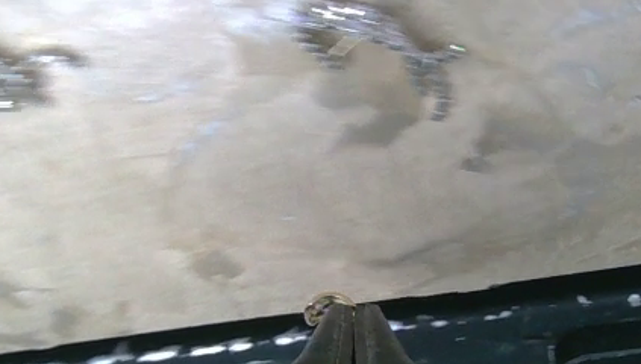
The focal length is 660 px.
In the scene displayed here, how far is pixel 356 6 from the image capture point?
123 mm

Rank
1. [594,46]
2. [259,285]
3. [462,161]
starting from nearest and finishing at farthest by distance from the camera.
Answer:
[594,46] → [462,161] → [259,285]

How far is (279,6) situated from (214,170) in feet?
0.143

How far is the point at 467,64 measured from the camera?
0.420ft

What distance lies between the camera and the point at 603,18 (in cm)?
11.9

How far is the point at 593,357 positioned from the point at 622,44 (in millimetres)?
92

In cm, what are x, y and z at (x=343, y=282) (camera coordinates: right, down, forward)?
(0.6, 2.7, 17.3)

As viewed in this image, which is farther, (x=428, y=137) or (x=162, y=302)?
(x=162, y=302)

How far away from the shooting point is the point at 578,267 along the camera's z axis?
0.161 metres

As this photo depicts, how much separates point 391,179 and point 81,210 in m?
0.076

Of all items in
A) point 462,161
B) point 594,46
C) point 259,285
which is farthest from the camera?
point 259,285

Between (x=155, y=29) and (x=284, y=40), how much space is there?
25 mm

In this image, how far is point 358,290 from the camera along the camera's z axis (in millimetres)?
174

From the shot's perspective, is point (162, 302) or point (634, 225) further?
point (162, 302)

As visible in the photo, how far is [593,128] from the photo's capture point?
0.134 m

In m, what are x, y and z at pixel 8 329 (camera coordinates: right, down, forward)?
(-0.095, 0.045, 0.201)

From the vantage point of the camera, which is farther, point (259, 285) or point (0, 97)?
point (259, 285)

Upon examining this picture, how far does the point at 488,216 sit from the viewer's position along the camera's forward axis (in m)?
0.152

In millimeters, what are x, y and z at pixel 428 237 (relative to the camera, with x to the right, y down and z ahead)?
(26, 14, 159)

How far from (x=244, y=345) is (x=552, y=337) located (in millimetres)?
88

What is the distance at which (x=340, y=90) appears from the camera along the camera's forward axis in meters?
0.135

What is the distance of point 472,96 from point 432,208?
3.1 cm

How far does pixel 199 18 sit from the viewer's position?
5.03 inches
